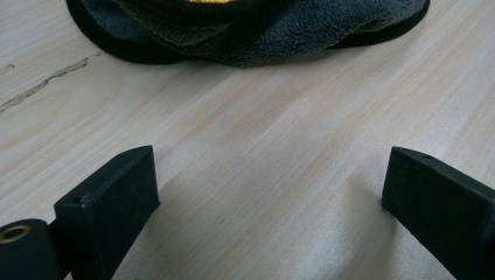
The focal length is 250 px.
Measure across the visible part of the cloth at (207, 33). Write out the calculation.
Physical span ≈ 18.2 cm
Edges: (83, 33), (404, 33)
Span in the image = 404 - 83 = 321 px
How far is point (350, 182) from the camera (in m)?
0.104
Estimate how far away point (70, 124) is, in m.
0.116
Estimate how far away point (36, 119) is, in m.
0.117
